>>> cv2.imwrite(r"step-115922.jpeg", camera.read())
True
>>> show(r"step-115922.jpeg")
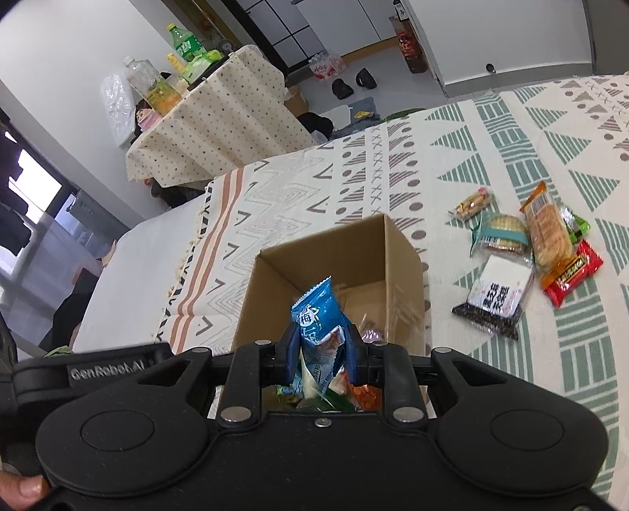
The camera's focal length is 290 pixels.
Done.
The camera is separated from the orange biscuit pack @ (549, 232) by 216 mm.
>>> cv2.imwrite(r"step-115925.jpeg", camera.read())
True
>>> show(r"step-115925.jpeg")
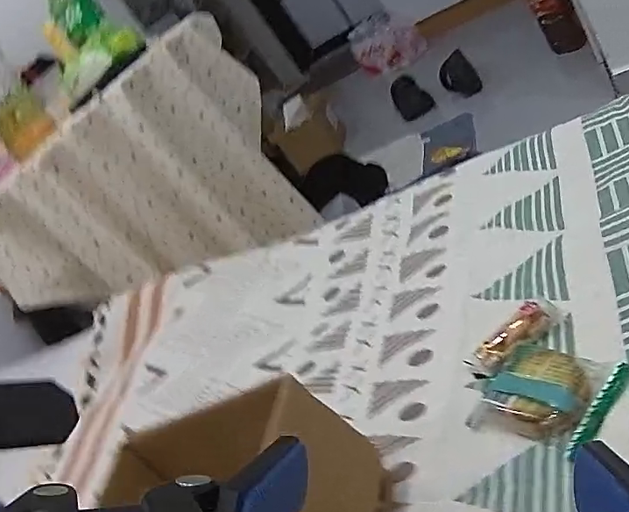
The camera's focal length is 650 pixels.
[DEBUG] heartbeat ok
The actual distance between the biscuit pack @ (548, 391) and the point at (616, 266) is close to 114 mm.
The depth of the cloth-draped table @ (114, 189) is 919 mm.
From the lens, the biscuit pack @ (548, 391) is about 323 mm away.
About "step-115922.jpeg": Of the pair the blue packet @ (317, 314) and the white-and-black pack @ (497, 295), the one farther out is the white-and-black pack.
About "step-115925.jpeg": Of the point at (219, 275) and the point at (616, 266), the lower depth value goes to the point at (616, 266).
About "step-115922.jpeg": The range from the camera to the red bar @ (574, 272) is 199 mm.
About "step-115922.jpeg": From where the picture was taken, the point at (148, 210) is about 1478 mm away.
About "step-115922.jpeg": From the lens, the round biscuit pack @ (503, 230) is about 268 mm away.
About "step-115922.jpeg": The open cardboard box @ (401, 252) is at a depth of 240 mm.
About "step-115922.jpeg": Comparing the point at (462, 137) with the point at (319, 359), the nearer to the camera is the point at (319, 359).
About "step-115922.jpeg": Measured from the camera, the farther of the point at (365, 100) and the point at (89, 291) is the point at (89, 291).
